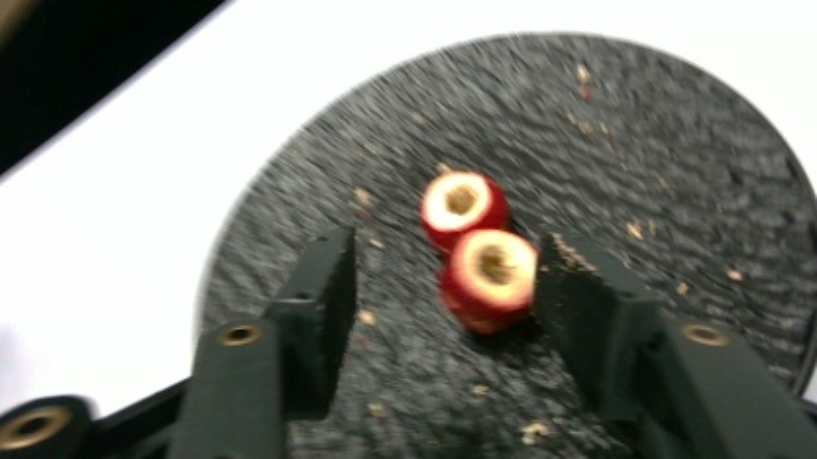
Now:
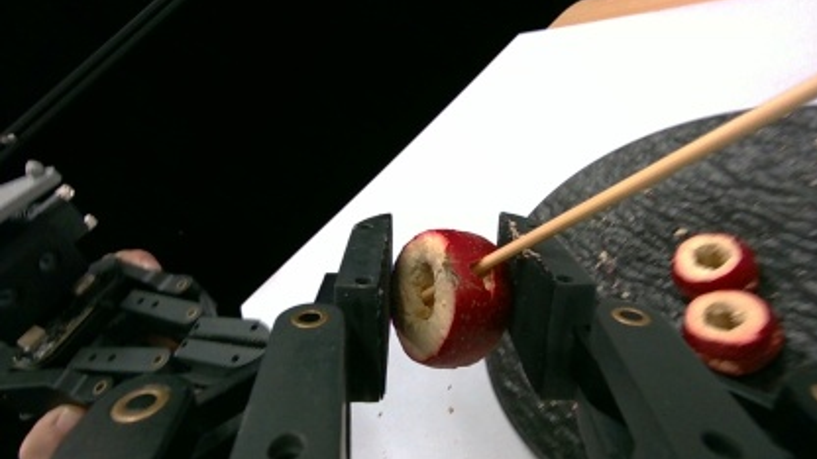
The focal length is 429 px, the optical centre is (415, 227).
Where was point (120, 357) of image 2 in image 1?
out of view
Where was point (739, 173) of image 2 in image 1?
[507, 105]
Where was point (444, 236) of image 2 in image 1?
moved
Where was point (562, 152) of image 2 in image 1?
[346, 66]
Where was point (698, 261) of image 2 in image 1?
[451, 207]
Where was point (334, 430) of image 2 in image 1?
on the gripper
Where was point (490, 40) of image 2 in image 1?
out of view
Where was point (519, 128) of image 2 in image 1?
[306, 34]
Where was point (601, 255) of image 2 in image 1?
[360, 194]
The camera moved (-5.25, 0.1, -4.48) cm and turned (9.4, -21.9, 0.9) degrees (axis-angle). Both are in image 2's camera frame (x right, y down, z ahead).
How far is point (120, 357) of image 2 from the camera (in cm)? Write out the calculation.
Same point in image 1: out of view, so can't triangulate
Depth by eye ≈ 16.8 cm
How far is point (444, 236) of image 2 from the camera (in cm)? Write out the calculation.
Same point in image 1: it moved, so can't triangulate
Depth by eye ≈ 9.2 cm
